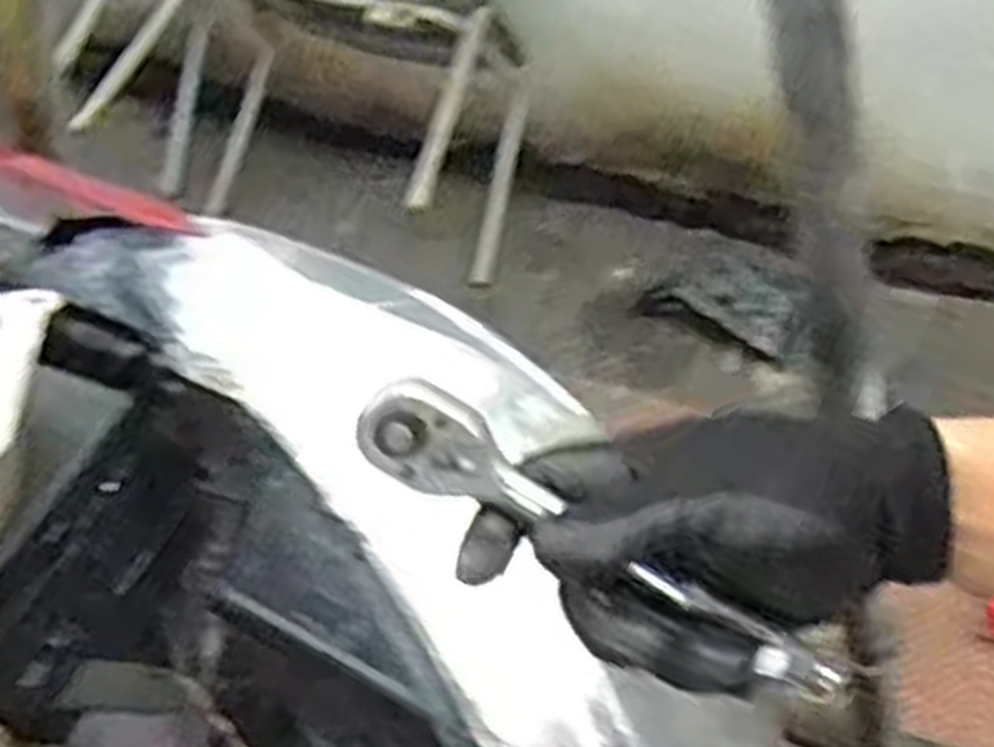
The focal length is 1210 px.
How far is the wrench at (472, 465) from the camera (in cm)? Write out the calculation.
Edge pixels: (366, 406), (848, 680)
True size parallel to the image plane ≈ 19.4 cm
Size in the image = √((848 − 366)² + (680 − 406)²) = 554 px
Distance from the camera = focal length × true size ÷ size in the image = 1210 × 19.4 ÷ 554 = 42.4 cm
